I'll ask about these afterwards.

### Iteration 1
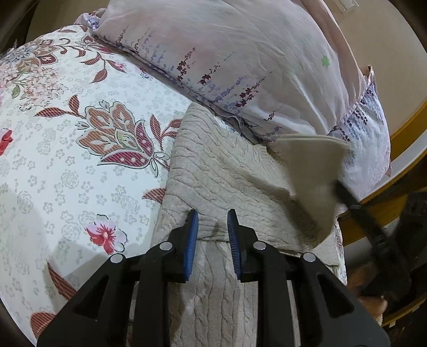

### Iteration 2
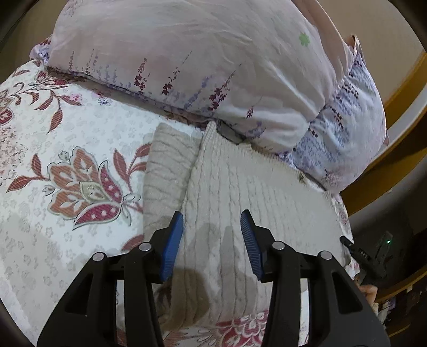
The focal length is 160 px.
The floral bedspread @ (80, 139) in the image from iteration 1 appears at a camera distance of 95 millimeters.
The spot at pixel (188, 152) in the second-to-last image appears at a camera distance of 148 millimeters.
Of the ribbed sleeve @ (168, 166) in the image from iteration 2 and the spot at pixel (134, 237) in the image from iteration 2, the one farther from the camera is the ribbed sleeve @ (168, 166) in the image from iteration 2.
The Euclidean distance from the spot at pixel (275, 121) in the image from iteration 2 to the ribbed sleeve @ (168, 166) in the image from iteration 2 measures 183 millimeters.
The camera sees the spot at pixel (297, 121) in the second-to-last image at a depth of 256 millimeters.
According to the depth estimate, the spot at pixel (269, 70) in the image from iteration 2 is 169 millimeters from the camera.
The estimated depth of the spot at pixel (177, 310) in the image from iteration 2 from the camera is 80 millimeters.
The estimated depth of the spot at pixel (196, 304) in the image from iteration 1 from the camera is 88 millimeters.
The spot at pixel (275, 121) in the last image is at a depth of 239 millimeters.
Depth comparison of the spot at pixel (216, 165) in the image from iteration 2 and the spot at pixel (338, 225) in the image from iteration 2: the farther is the spot at pixel (338, 225) in the image from iteration 2.
